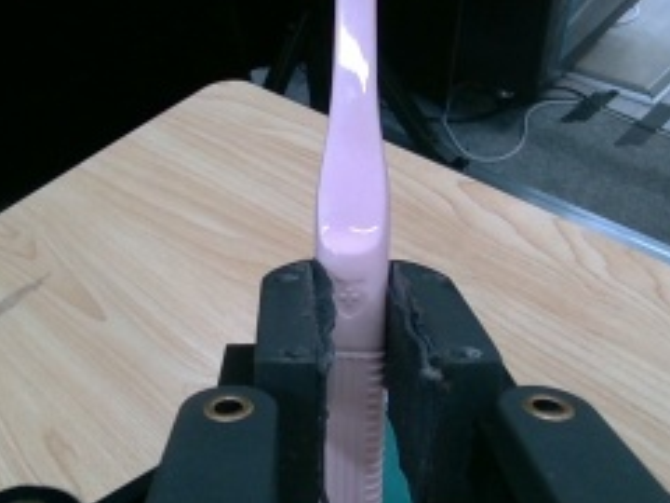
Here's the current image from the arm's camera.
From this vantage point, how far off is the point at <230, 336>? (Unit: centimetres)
28.6 cm
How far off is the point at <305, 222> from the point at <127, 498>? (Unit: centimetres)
27.5 cm
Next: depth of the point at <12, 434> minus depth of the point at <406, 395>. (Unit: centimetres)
17.4 cm
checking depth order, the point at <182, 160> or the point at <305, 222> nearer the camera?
the point at <305, 222>
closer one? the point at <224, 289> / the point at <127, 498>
the point at <127, 498>
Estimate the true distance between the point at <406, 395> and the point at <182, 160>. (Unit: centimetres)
33.2 cm
